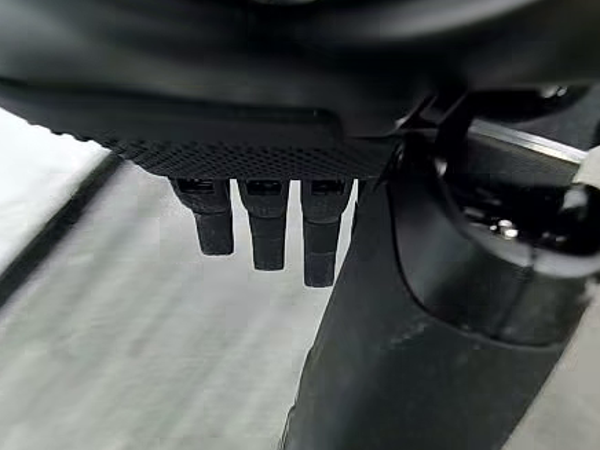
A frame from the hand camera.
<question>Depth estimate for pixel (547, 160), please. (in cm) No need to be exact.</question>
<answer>6</answer>
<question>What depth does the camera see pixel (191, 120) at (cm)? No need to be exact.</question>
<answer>6</answer>
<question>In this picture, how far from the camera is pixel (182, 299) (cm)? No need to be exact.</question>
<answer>58</answer>
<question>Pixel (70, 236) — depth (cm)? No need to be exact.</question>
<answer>60</answer>
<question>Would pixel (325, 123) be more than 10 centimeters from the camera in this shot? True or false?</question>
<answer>false</answer>
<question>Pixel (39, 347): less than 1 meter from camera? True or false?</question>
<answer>true</answer>
